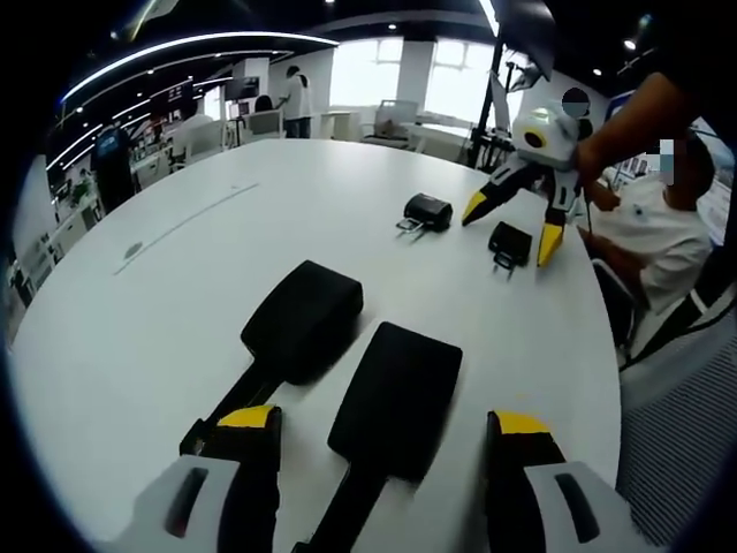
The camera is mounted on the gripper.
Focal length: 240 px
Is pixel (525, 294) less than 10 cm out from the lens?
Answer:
no
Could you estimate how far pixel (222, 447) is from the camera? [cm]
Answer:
6.1
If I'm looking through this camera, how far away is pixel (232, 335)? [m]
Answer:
0.155
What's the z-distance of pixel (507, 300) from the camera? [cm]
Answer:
20.6
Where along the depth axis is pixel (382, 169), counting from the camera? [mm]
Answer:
453
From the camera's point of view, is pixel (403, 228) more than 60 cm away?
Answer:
no
